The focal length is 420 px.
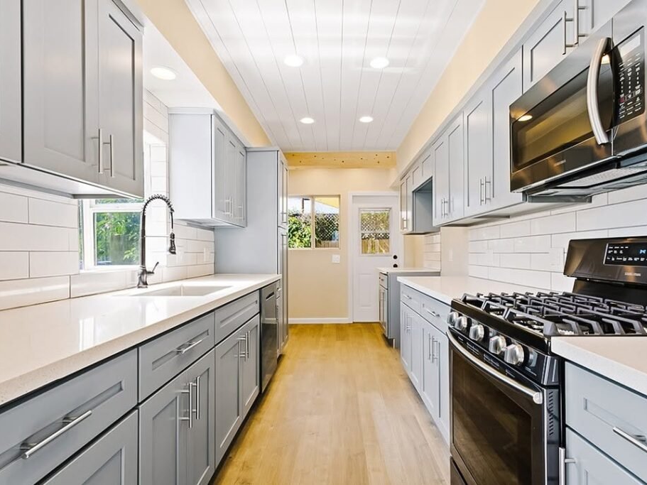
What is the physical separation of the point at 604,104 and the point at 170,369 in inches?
63.5

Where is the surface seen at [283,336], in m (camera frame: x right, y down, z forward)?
(-0.42, 0.97, 4.29)

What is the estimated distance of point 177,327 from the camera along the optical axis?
151 centimetres

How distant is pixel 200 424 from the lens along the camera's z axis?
177 centimetres

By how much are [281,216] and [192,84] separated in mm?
1816

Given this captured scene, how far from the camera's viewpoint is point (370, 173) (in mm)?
6512

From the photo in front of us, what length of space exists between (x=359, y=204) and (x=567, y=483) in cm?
568

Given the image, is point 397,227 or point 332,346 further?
point 397,227

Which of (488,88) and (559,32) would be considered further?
(488,88)

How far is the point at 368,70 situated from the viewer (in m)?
3.30

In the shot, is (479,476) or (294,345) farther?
(294,345)

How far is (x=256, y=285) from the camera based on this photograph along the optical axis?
2.84 meters

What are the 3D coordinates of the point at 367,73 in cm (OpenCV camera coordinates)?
(36, -136, 335)

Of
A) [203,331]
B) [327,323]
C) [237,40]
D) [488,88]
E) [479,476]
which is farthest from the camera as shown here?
[327,323]

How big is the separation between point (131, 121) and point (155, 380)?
1.15 metres

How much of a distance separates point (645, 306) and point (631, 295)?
0.31ft

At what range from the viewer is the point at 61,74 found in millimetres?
1385

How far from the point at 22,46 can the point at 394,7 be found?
197 centimetres

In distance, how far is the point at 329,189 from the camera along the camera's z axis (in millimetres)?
6464

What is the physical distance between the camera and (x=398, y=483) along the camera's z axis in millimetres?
2051

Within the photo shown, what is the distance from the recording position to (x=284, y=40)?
2.83m

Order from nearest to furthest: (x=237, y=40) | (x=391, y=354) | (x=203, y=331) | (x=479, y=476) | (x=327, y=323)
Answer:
(x=479, y=476) → (x=203, y=331) → (x=237, y=40) → (x=391, y=354) → (x=327, y=323)

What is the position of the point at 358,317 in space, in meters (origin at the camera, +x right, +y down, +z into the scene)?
(0.55, 1.17, 6.51)
